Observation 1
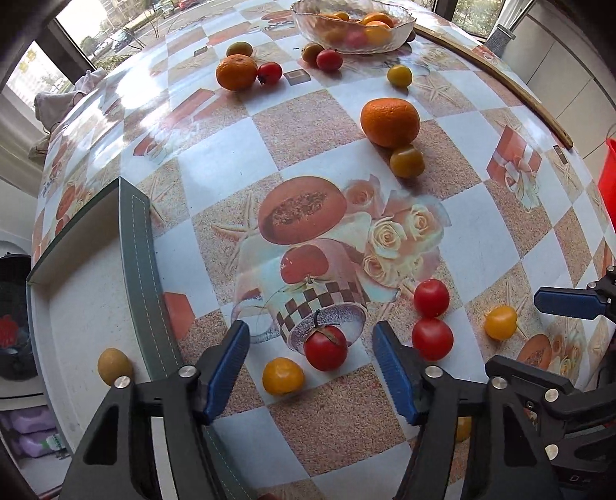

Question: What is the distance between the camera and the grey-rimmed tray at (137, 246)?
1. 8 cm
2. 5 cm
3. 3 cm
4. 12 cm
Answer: 4. 12 cm

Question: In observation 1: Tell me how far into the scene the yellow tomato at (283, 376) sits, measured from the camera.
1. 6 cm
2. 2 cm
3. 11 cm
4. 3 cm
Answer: 3. 11 cm

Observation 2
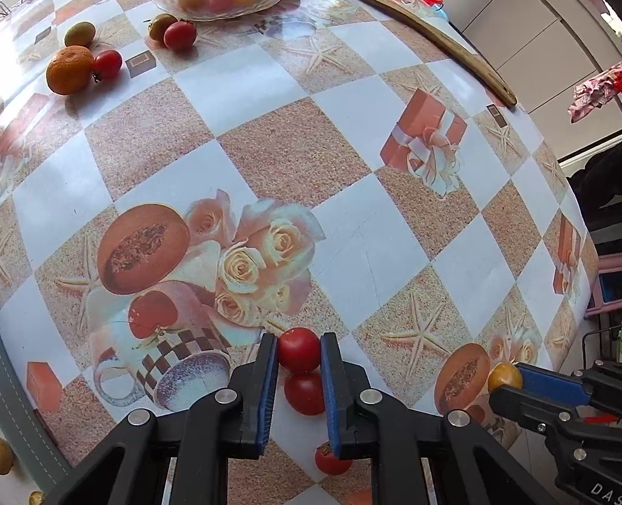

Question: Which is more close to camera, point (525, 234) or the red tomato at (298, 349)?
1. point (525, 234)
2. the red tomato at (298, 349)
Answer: 2. the red tomato at (298, 349)

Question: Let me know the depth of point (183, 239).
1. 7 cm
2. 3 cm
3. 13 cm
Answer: 3. 13 cm

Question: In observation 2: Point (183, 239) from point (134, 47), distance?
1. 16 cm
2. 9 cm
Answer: 1. 16 cm

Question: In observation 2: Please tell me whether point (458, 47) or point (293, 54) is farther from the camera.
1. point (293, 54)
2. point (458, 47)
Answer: 2. point (458, 47)

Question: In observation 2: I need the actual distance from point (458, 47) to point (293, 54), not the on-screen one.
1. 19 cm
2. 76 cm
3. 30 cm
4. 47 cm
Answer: 1. 19 cm

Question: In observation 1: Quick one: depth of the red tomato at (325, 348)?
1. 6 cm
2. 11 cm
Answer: 2. 11 cm

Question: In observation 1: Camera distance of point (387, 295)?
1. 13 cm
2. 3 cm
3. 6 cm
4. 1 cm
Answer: 1. 13 cm

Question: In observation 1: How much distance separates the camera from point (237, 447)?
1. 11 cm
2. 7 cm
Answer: 1. 11 cm

